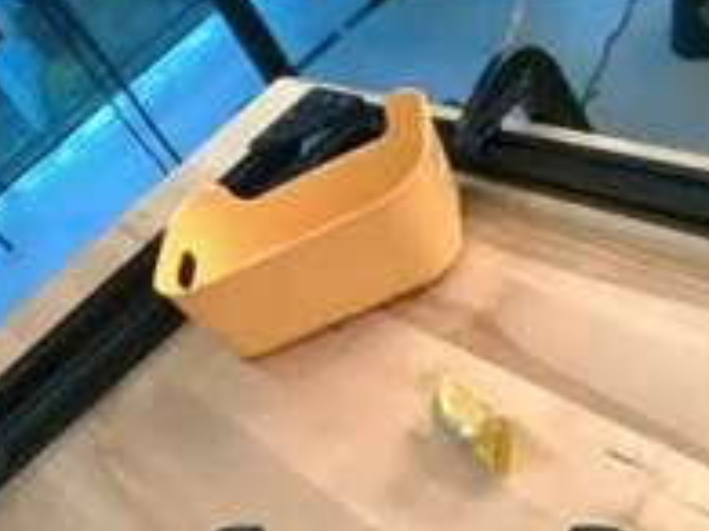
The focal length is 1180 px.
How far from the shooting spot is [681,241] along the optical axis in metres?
0.510

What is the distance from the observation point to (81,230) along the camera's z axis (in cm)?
317.3

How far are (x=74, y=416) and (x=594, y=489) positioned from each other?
338 mm

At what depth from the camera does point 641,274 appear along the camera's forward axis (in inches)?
19.98

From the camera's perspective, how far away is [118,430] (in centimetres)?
62.7

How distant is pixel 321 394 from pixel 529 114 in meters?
0.194

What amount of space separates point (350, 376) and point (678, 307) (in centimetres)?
15.7

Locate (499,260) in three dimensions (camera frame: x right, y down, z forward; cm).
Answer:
(6.9, -0.2, 57.1)

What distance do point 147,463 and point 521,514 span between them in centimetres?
22.5

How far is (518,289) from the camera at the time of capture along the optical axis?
1.787 ft

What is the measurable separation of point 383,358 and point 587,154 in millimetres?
141

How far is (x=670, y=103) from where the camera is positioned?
224.6cm

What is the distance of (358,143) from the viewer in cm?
68.9

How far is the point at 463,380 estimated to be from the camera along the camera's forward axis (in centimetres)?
51.3

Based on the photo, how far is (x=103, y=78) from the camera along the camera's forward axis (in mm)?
3627

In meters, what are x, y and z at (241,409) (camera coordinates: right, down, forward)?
(-0.056, 0.072, 0.583)

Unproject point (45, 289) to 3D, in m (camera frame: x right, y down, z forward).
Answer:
(-0.210, 0.017, 0.803)
